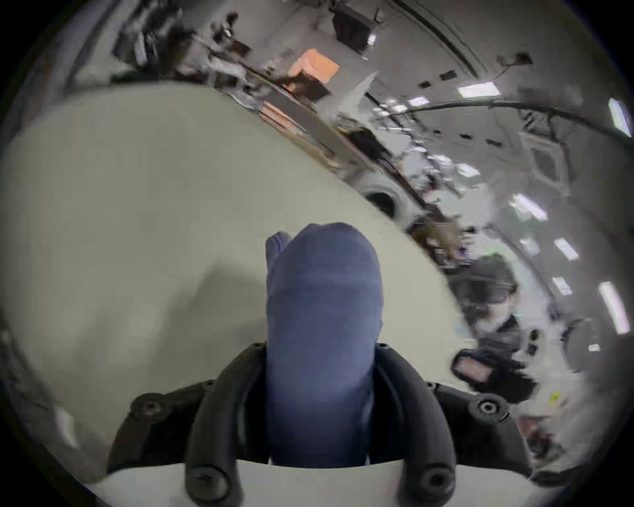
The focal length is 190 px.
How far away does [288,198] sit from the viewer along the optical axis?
402mm

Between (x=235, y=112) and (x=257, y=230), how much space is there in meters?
0.755

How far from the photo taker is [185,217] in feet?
0.678

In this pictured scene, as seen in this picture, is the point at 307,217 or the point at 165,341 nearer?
the point at 165,341

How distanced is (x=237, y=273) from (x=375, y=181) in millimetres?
1324

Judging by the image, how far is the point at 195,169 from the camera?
0.268 metres

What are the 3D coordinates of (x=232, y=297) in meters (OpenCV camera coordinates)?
(-0.094, 0.048, 0.191)

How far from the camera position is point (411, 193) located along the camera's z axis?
129.9cm

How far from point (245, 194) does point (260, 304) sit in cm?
20.7

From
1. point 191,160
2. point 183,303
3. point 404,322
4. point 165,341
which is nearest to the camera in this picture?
point 165,341

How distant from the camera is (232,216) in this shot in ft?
0.865

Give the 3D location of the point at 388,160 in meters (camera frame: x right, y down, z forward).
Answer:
(0.512, -0.672, 1.188)

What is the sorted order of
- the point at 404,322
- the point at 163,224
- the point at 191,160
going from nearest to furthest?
the point at 163,224, the point at 191,160, the point at 404,322

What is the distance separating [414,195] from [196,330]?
1547mm

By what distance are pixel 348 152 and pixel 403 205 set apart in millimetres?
632

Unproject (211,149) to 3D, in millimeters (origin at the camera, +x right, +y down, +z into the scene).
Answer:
(-237, -235, 335)

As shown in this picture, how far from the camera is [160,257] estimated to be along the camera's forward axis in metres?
0.159

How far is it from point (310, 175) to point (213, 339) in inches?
23.05

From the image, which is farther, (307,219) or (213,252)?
(307,219)

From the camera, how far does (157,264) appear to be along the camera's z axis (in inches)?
6.01

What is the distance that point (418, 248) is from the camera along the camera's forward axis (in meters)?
1.038

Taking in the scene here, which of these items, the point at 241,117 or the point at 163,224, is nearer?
the point at 163,224

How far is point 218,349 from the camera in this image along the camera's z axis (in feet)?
0.491
